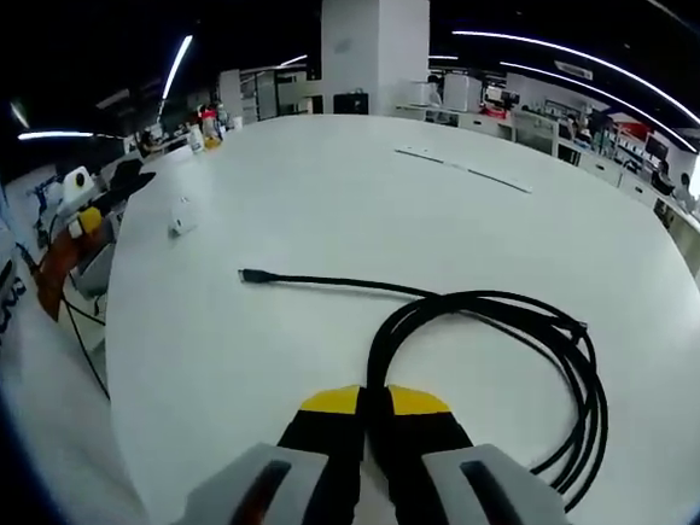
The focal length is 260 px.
additional distance point <313, 76> beyond point <163, 309>: 2.79 m
camera depth of point <392, 71>: 2.37 m
distance from camera to point <197, 235>: 0.28 m
point <530, 122> depth value: 1.35 m
point <512, 260> ↔ point <163, 309> distance: 0.32 m
